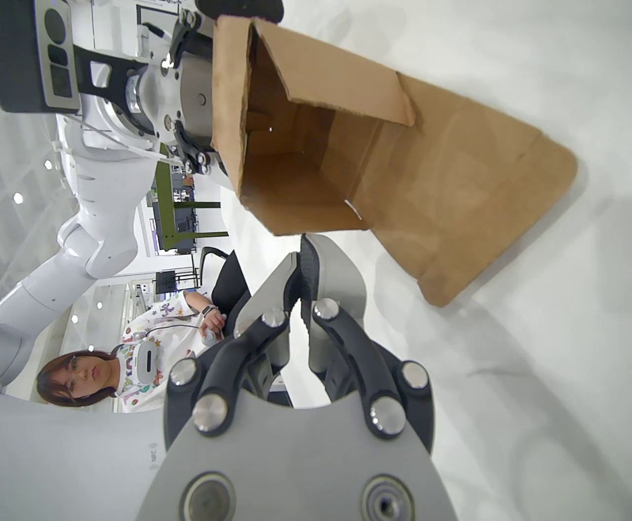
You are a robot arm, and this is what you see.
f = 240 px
Distance between pixel (366, 200) and pixel (534, 406) please
Give it in centimeters. Tell me briefly.
Answer: The distance from pixel (366, 200) to pixel (534, 406) is 12.2 centimeters.
Measure how much further back pixel (121, 25) is relative to pixel (187, 237). Give it in centimeters. Tell me briefly.
Answer: The depth gap between pixel (187, 237) and the farther pixel (121, 25) is 279.9 centimeters.
Where along the depth axis is pixel (534, 406), counting from the camera? Give it in centimeters. Tell me briefly.
Answer: From the lens, pixel (534, 406) is about 8.0 centimeters away.
Determine the distance from pixel (187, 237) to pixel (121, 25). Give it in centimeters. Tell me briefly.
Answer: A string stretched from pixel (187, 237) to pixel (121, 25) would measure 568.3 centimeters.
What's the camera's distance to pixel (540, 129)? Give it in centimeters. Tell me briefly.
Answer: Pixel (540, 129) has a depth from the camera of 7.2 centimeters.
